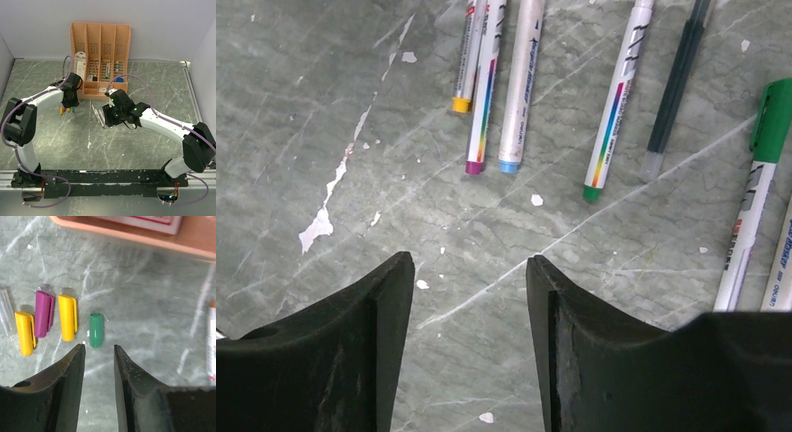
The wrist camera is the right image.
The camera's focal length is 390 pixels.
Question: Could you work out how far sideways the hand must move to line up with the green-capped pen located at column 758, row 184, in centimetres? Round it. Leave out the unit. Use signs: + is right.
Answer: 15

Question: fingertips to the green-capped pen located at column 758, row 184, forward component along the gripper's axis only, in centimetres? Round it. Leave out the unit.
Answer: 6

